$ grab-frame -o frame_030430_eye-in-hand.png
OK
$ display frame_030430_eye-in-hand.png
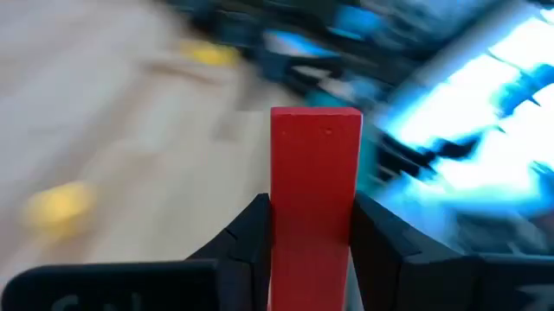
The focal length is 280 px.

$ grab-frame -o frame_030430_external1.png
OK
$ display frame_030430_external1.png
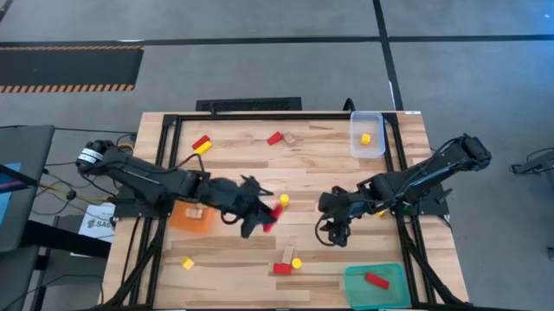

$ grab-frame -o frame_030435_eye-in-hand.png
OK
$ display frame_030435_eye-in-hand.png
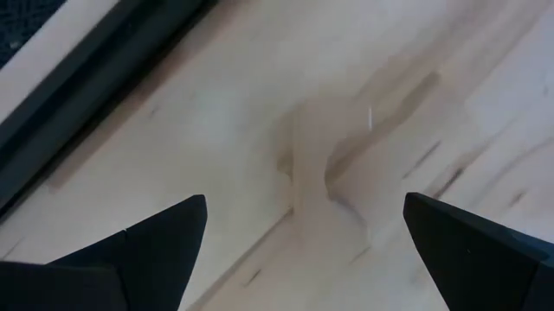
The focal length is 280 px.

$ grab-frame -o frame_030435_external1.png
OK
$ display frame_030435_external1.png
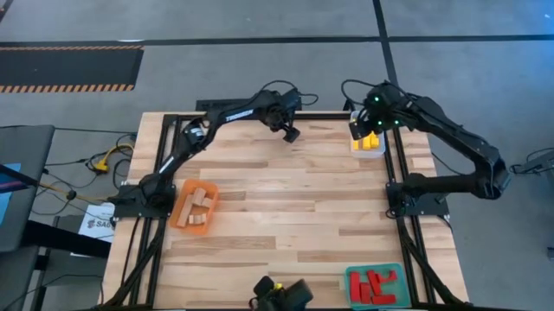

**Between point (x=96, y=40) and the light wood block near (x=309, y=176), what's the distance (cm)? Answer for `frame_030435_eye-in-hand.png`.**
11.0 cm

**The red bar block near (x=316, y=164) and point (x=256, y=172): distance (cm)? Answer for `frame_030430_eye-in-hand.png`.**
34.9 cm

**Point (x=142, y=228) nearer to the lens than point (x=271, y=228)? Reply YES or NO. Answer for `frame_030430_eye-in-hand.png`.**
NO

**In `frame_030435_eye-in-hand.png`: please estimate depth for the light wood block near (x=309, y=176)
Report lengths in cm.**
14.2 cm

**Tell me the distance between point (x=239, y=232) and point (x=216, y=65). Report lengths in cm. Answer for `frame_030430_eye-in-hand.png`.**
48.7 cm

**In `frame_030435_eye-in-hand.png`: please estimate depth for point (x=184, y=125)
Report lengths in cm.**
13.4 cm

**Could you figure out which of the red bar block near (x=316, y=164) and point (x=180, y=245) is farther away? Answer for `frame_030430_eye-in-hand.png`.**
point (x=180, y=245)

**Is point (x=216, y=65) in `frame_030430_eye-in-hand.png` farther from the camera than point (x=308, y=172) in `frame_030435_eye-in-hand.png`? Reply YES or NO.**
YES

